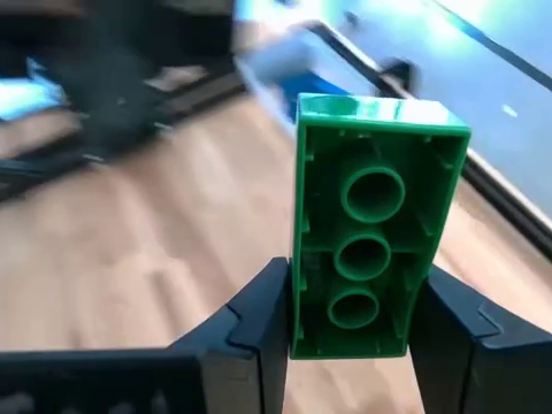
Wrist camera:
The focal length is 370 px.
camera range to the green studded block at (376, 246) (inches) = 3.4
the spot at pixel (531, 136) to the spot at pixel (44, 170) depth separation (inches) = 38.6
sensor-to-spot at pixel (459, 58) distance (inches) = 74.7
3D distance between the green studded block at (376, 246) and the spot at pixel (459, 58) (inches) = 86.5
depth to the spot at pixel (206, 160) (inches) = 22.2
